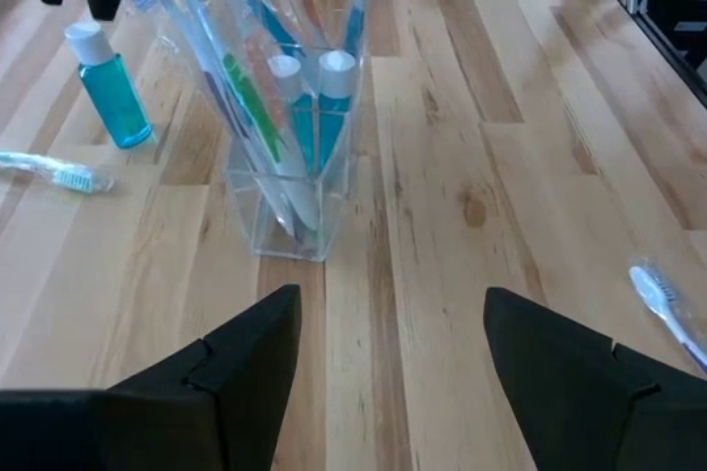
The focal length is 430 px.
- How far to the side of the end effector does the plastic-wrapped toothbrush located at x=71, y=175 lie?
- Left: 0.22 metres.
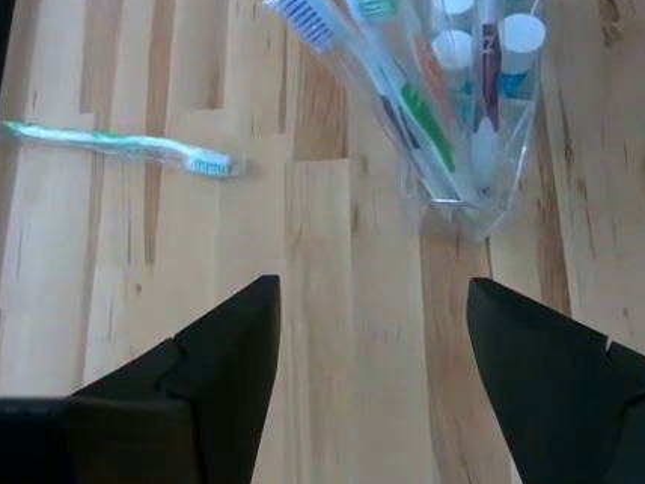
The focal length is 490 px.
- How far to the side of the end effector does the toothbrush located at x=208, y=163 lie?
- Left: 0.10 metres.
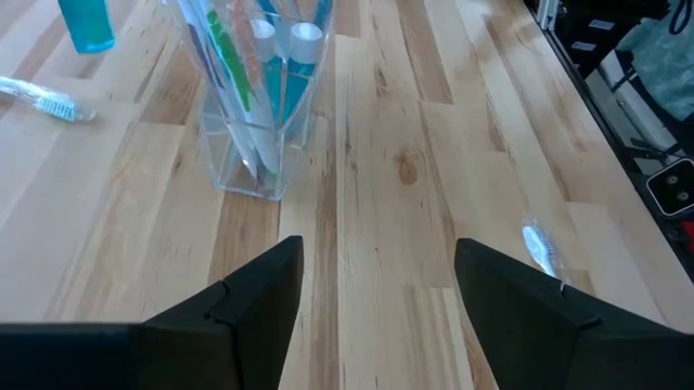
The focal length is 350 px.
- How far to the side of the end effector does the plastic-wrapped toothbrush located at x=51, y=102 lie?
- Left: 0.25 metres.
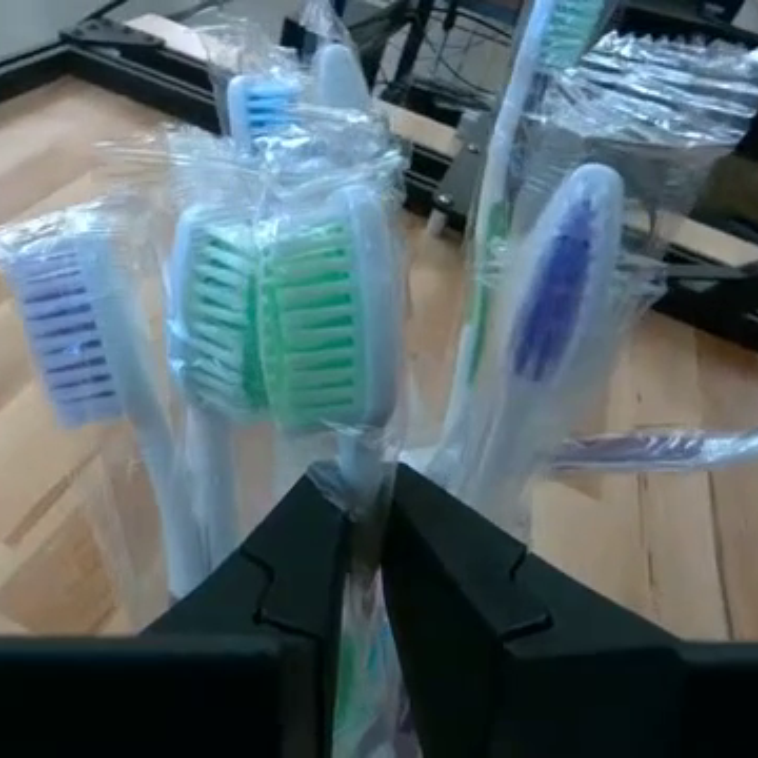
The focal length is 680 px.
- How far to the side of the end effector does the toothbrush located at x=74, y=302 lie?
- Left: 0.04 metres.
